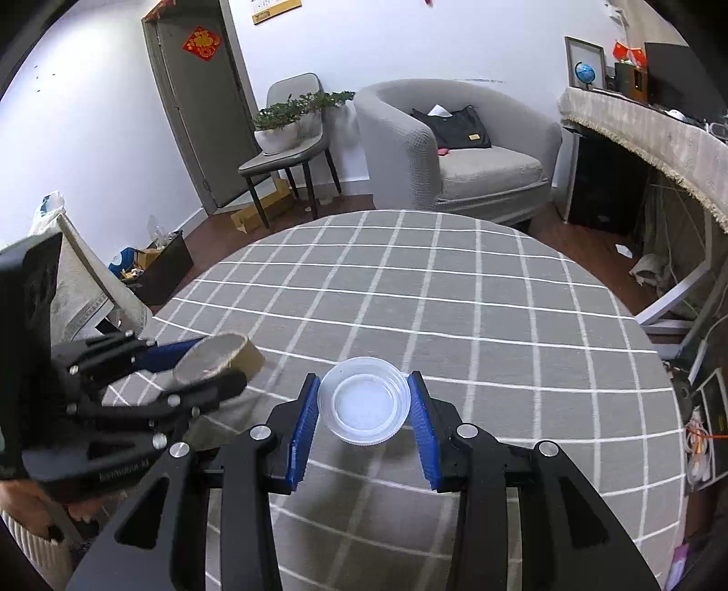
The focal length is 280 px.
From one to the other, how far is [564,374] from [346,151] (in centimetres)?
162.5

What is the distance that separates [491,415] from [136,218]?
2.22m

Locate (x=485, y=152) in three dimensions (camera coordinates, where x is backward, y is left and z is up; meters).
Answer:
(-0.894, -0.476, 0.602)

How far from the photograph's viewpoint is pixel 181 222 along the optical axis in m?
1.84

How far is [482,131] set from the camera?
932 millimetres

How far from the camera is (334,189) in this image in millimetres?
1625

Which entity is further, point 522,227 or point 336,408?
point 522,227

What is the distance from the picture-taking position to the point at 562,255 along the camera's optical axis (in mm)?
203

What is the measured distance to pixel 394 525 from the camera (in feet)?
0.33

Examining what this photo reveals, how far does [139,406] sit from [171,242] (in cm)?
158.1

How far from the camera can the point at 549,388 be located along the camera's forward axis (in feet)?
0.43

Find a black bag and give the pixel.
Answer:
(460,129)

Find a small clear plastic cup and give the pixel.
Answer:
(364, 404)

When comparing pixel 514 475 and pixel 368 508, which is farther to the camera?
pixel 368 508

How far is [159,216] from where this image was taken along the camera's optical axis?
63.52 inches

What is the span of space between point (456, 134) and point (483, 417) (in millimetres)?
1204

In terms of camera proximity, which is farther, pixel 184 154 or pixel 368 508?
pixel 184 154

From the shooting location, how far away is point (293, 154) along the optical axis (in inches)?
42.25

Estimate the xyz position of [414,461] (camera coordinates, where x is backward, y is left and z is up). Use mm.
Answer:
(-122, -25, -77)
